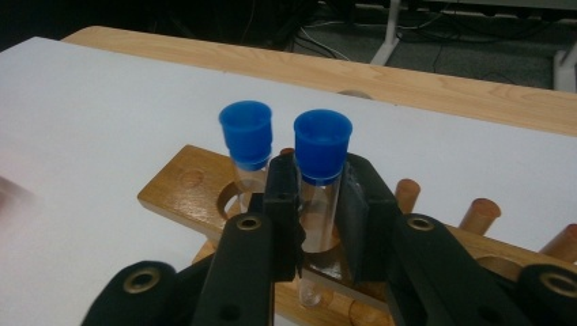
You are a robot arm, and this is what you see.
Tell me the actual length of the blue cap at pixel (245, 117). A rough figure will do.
roughly 2 centimetres

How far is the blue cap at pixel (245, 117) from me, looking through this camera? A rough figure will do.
roughly 9 centimetres

